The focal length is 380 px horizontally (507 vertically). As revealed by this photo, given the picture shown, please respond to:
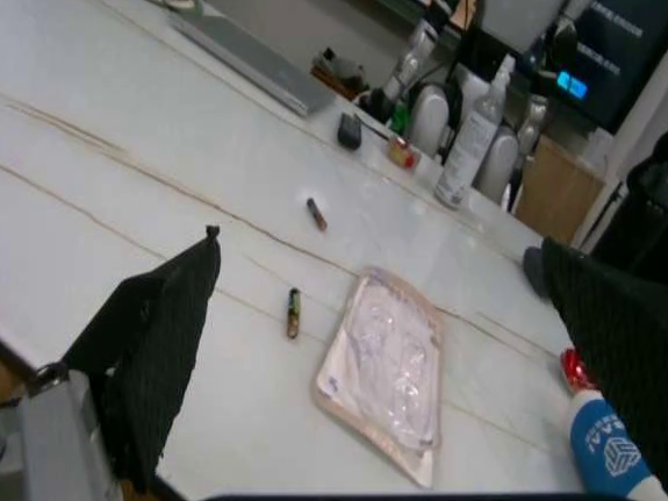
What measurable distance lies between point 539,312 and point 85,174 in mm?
617

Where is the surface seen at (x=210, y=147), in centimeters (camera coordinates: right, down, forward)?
(-16.1, -10.2, 49.4)

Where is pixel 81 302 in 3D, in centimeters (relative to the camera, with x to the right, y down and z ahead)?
(-18.4, 2.8, 27.6)

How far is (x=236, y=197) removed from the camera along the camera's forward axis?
444 mm

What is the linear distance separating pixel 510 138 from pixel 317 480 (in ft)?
3.115

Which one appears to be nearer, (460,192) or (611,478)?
(611,478)

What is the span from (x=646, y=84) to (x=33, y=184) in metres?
2.547

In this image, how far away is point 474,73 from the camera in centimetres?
94.9

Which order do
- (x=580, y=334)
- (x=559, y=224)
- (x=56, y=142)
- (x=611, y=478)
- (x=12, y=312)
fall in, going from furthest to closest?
(x=559, y=224)
(x=56, y=142)
(x=611, y=478)
(x=12, y=312)
(x=580, y=334)

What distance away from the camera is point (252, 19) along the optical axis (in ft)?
8.252

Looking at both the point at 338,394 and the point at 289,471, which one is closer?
the point at 289,471

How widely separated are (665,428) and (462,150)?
635 millimetres

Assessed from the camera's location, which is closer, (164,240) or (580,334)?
(580,334)

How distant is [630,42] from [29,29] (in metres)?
2.443

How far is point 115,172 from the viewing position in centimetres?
38.5

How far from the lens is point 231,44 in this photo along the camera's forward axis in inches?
29.28

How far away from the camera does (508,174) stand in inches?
40.41

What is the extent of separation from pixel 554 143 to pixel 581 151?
18.5cm

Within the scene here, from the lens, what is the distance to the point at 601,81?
6.441 feet

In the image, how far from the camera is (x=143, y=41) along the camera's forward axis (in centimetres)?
62.3

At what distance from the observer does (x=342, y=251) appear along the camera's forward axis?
18.17 inches

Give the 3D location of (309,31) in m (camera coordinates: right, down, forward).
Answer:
(-0.158, -1.072, 2.440)

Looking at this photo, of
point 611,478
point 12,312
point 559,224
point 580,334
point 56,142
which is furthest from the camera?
point 559,224
